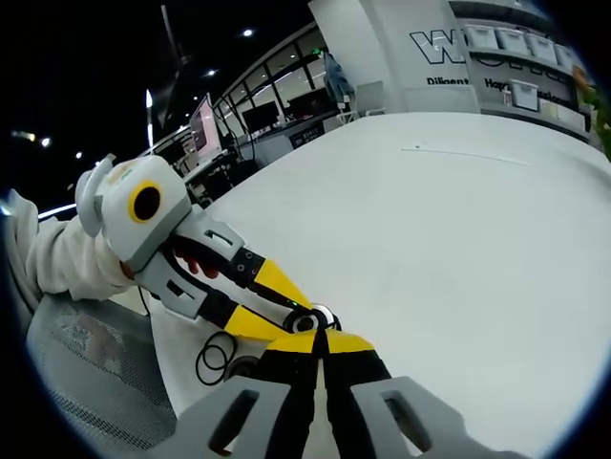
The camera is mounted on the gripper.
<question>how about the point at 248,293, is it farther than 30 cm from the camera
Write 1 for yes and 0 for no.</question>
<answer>0</answer>
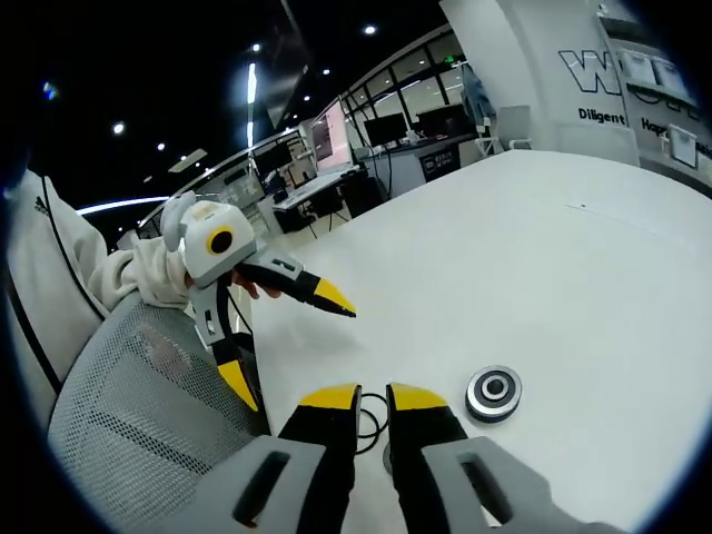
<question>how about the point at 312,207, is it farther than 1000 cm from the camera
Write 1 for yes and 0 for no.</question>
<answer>0</answer>
